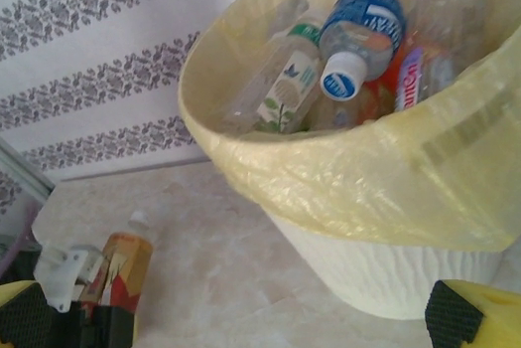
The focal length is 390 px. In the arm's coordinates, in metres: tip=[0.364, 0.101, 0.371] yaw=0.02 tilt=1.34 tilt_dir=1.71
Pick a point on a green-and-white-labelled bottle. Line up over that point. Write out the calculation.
Green-and-white-labelled bottle: pixel (283, 93)
Spot straight below the gripper: below the picture
Offset right in the picture ≈ 0.000 m
Offset up in the picture ≈ 0.209 m
Picture right, in the arm's axes = (cos(yaw), sin(yaw)) = (cos(0.02), sin(0.02)) = (1.000, 0.020)
Picture up, in the arm's axes = (-sin(yaw), cos(yaw)) = (-0.020, 1.000)
Move = offset right × picture right + offset up × picture up = 0.000 × (1.000, 0.020) + 0.209 × (-0.020, 1.000) = (-0.004, 0.209) m
Target = tip + move = (0.364, 0.101) + (-0.004, 0.209) = (0.360, 0.310) m
Length of the move = √((-0.004)² + 0.209²) = 0.209 m
Already lined up (within 0.02 m)? 0.209 ≥ 0.02, so no
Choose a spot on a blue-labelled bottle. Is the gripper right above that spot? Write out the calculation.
Blue-labelled bottle: pixel (363, 28)
Spot straight below the gripper: below the picture
Offset right in the picture ≈ 0.073 m
Offset up in the picture ≈ 0.234 m
Picture right, in the arm's axes = (cos(yaw), sin(yaw)) = (cos(0.02), sin(0.02)) = (1.000, 0.020)
Picture up, in the arm's axes = (-sin(yaw), cos(yaw)) = (-0.020, 1.000)
Move = offset right × picture right + offset up × picture up = 0.073 × (1.000, 0.020) + 0.234 × (-0.020, 1.000) = (0.068, 0.235) m
Target = tip + move = (0.364, 0.101) + (0.068, 0.235) = (0.432, 0.336) m
Length of the move = √(0.068² + 0.235²) = 0.245 m
Lined up (within 0.02 m)? 0.245 ≥ 0.02, so no
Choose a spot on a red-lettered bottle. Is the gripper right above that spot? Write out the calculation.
Red-lettered bottle: pixel (411, 80)
Spot straight below the gripper: below the picture
Offset right in the picture ≈ 0.089 m
Offset up in the picture ≈ 0.192 m
Picture right, in the arm's axes = (cos(yaw), sin(yaw)) = (cos(0.02), sin(0.02)) = (1.000, 0.020)
Picture up, in the arm's axes = (-sin(yaw), cos(yaw)) = (-0.020, 1.000)
Move = offset right × picture right + offset up × picture up = 0.089 × (1.000, 0.020) + 0.192 × (-0.020, 1.000) = (0.085, 0.194) m
Target = tip + move = (0.364, 0.101) + (0.085, 0.194) = (0.449, 0.295) m
Length of the move = √(0.085² + 0.194²) = 0.212 m
Lined up (within 0.02 m)? 0.212 ≥ 0.02, so no
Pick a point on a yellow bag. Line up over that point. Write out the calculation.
Yellow bag: pixel (365, 179)
Spot straight below the gripper: below the picture
Offset right in the picture ≈ 0.037 m
Offset up in the picture ≈ 0.094 m
Picture right, in the arm's axes = (cos(yaw), sin(yaw)) = (cos(0.02), sin(0.02)) = (1.000, 0.020)
Picture up, in the arm's axes = (-sin(yaw), cos(yaw)) = (-0.020, 1.000)
Move = offset right × picture right + offset up × picture up = 0.037 × (1.000, 0.020) + 0.094 × (-0.020, 1.000) = (0.035, 0.095) m
Target = tip + move = (0.364, 0.101) + (0.035, 0.095) = (0.399, 0.196) m
Length of the move = √(0.035² + 0.095²) = 0.101 m
Already lined up (within 0.02 m)? 0.101 ≥ 0.02, so no
